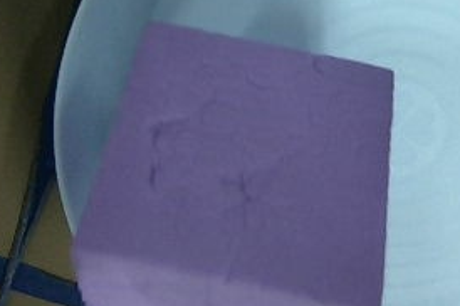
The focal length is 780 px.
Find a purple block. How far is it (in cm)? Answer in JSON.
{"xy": [230, 244], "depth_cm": 15.5}
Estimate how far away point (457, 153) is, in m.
0.238
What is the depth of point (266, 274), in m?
0.152
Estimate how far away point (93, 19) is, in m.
0.216
